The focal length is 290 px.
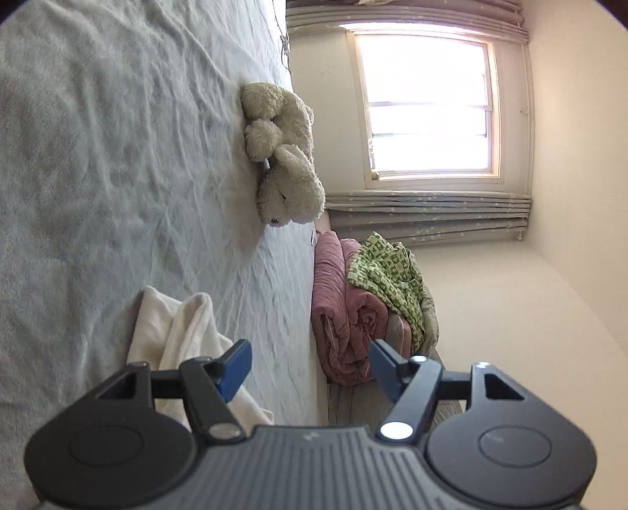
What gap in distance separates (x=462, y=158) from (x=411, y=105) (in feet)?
2.347

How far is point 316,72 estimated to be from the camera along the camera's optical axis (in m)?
1.920

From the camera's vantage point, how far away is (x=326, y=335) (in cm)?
110.8

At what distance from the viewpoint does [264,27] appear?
0.604 metres

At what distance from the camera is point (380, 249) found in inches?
52.40

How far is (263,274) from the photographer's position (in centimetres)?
47.1

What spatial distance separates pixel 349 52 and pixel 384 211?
1.390m

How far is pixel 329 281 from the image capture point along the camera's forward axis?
117.4 cm

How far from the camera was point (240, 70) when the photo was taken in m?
0.379

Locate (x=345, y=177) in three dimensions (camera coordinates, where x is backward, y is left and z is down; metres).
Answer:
(-2.377, -0.299, -0.836)

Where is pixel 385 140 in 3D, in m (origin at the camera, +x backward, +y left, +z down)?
(-2.357, -0.667, -1.212)

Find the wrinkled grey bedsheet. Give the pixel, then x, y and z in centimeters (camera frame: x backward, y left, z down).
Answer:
(118,157), at (-13.6, 11.3, -7.0)

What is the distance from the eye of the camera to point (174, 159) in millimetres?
208

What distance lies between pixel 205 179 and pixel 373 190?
2227mm

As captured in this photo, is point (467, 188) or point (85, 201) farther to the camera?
point (467, 188)

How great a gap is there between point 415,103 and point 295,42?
3.723ft

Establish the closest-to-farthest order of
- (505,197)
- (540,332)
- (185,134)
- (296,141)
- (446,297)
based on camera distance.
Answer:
(185,134)
(296,141)
(540,332)
(446,297)
(505,197)

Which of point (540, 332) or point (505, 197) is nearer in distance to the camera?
point (540, 332)
